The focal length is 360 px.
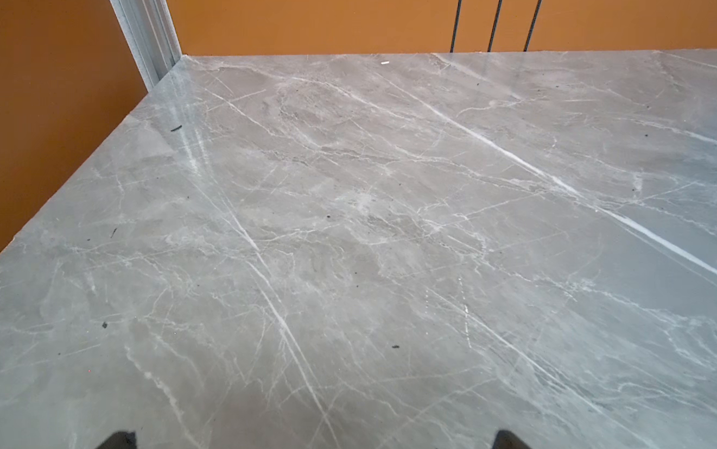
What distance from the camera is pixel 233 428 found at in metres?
0.159

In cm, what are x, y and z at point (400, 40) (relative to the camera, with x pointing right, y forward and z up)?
(4.2, 41.9, 18.7)

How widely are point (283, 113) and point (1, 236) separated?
254mm

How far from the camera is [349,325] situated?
196 mm

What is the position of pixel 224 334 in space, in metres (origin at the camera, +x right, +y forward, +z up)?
(-0.075, 0.191, -0.057)

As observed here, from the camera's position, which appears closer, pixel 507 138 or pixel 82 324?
pixel 82 324

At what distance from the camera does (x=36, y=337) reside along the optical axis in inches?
7.35

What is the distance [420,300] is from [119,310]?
0.576 feet

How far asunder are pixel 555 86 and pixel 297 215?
10.65 inches

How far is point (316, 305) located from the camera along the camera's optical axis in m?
0.204

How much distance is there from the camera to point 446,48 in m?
0.422

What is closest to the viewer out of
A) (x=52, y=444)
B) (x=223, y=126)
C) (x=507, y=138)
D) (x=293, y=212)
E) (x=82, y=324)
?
(x=52, y=444)

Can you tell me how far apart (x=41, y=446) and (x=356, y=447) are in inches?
5.82

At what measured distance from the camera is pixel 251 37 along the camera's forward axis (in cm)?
42.7

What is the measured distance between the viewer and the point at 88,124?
0.344 metres

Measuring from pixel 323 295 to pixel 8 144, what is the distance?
11.37 inches

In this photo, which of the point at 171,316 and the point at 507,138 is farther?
the point at 507,138

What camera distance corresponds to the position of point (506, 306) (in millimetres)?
206

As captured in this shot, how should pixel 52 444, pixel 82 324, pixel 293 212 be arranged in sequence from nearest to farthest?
pixel 52 444
pixel 82 324
pixel 293 212

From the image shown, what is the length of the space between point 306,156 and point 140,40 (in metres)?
0.277

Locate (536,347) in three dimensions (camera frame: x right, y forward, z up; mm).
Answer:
(86, 190, -57)

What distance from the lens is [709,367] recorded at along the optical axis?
0.185 metres

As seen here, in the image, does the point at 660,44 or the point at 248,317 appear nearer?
the point at 248,317
